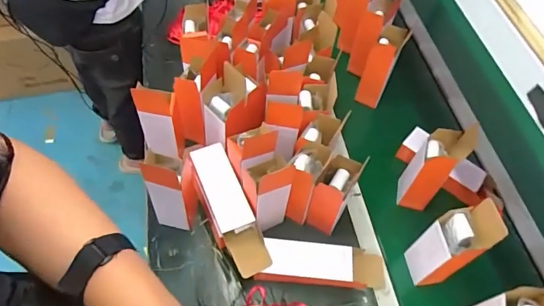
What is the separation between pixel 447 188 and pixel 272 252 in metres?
0.39

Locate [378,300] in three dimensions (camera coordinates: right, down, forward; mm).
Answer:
(194, 269, 752)

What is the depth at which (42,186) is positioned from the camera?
39.7 centimetres

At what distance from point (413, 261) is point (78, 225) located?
1.947 feet

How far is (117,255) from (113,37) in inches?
33.03

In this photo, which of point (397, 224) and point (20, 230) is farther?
point (397, 224)

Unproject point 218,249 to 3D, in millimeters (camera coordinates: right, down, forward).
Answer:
(-101, 184, 787)

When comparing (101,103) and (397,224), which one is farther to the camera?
(101,103)

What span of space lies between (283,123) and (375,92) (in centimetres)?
33.4

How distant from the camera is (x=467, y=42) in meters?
1.57

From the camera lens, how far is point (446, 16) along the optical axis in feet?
5.27

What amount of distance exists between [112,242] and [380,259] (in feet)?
1.80

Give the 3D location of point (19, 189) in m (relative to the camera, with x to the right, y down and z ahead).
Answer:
(-0.235, 0.034, 0.385)

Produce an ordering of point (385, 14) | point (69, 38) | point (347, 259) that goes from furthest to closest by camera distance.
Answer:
point (69, 38), point (385, 14), point (347, 259)

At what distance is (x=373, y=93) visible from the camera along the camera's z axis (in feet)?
3.17

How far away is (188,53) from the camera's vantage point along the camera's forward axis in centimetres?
80.4

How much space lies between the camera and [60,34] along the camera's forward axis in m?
1.03

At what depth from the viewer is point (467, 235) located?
0.63m

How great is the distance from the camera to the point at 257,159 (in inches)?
27.71

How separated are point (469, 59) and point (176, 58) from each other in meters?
1.17

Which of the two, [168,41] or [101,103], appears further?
[101,103]

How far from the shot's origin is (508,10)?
39.1 cm

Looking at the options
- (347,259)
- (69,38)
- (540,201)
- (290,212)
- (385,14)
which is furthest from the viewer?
(540,201)
